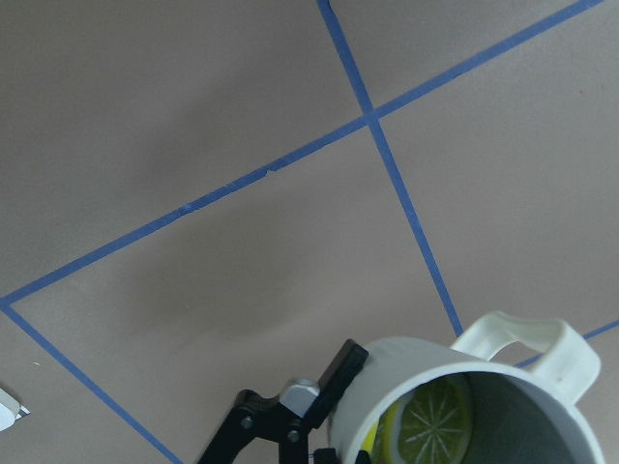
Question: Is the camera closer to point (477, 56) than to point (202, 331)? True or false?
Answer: true

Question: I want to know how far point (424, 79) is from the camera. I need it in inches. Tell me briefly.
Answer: The scene depth at point (424, 79) is 15.3 inches.

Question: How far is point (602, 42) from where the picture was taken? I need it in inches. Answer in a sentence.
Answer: From the viewpoint of this photo, point (602, 42) is 15.5 inches away.

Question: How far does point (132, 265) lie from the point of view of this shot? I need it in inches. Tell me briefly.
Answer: Point (132, 265) is at a depth of 17.1 inches.

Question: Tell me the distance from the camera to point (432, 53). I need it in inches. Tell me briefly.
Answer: The camera is separated from point (432, 53) by 14.9 inches.

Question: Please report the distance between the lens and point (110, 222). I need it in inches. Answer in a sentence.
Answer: From where the picture was taken, point (110, 222) is about 16.1 inches away.

